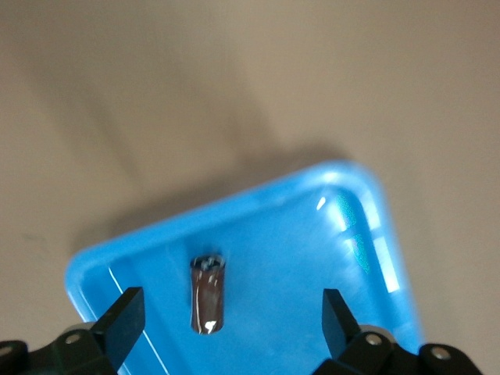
Please tell me how long the small dark cylindrical electrolytic capacitor is. (Unit: centimetres) Roughly is fine.
6 centimetres

narrower than 4 centimetres, the small dark cylindrical electrolytic capacitor?
Yes

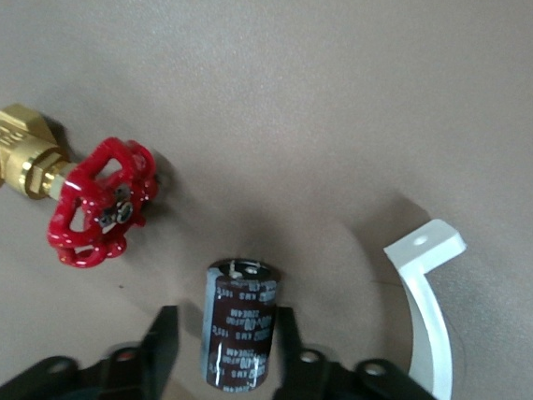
Please tell me how long the electrolytic capacitor is. (Unit: centimetres) Roughly is fine.
5 centimetres

narrower than 4.8 centimetres, the electrolytic capacitor?
Yes

